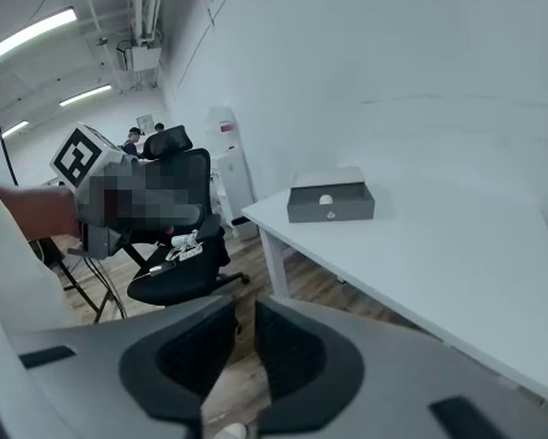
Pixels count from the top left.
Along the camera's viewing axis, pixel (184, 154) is 982 millimeters out.
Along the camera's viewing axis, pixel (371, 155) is 776 millimeters out.
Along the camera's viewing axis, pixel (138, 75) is 2677 millimeters out.
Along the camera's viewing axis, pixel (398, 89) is 555 millimeters out.
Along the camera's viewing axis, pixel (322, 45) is 664 millimeters out.
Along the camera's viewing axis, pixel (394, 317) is 929 millimeters out.
